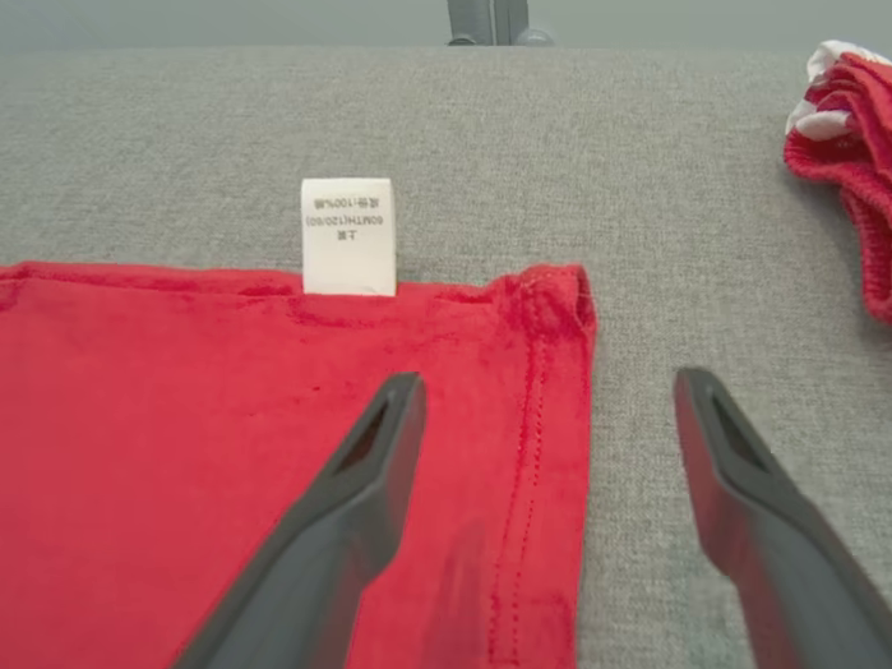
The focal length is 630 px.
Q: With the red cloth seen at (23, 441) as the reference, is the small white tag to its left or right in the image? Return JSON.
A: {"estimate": "right"}
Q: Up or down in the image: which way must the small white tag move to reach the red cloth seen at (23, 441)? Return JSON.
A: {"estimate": "down"}
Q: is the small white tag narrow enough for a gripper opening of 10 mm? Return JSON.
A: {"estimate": false}
